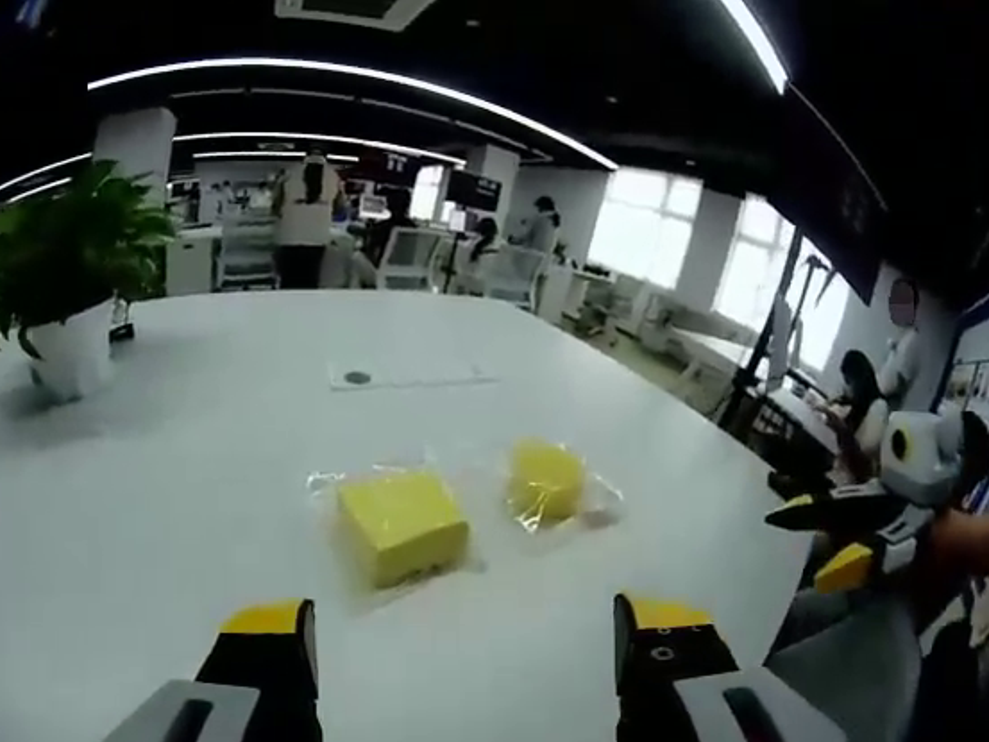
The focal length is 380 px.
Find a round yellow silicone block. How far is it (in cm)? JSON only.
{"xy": [548, 480], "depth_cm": 36.7}
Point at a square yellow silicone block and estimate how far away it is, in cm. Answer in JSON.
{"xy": [401, 524], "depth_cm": 27.1}
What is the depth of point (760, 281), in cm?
334.4
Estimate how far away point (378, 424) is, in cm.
45.7
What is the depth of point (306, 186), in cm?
209.7
